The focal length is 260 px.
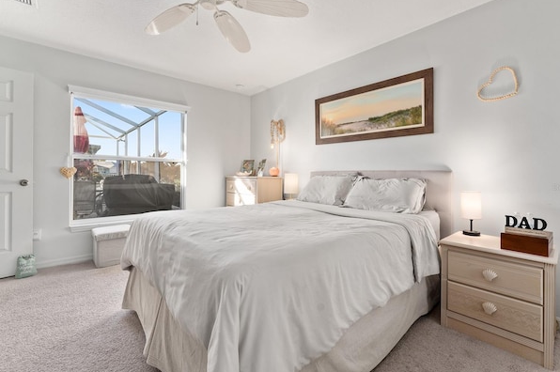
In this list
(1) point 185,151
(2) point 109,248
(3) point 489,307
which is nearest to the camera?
(3) point 489,307

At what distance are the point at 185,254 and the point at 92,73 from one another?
3.39 metres

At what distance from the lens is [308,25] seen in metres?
2.65

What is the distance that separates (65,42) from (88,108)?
0.75m

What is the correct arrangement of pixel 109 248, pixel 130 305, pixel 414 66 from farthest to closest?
pixel 109 248 → pixel 414 66 → pixel 130 305

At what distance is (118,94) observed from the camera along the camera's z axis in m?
3.58

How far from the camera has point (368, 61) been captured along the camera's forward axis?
3.12 m

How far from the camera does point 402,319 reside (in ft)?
5.69

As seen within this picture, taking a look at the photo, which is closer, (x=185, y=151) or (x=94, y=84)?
(x=94, y=84)

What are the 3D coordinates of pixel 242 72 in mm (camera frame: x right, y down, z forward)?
(-540, -1660, 3900)

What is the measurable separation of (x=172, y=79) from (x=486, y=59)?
3.93m

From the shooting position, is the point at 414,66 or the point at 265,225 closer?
the point at 265,225

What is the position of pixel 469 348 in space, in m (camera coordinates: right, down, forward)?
(1.21, 1.04, 1.66)

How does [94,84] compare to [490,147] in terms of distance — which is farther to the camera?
[94,84]

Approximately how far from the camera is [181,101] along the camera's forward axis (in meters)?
4.18

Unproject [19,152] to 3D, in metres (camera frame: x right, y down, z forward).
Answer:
(-2.83, -0.36, 2.94)

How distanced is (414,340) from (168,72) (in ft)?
14.1

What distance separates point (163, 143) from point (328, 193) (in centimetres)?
270

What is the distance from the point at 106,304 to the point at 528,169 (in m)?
3.62

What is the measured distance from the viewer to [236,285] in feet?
3.11

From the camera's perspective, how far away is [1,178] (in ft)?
9.36

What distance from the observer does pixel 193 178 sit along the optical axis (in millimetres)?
4334

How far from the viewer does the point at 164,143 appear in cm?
413
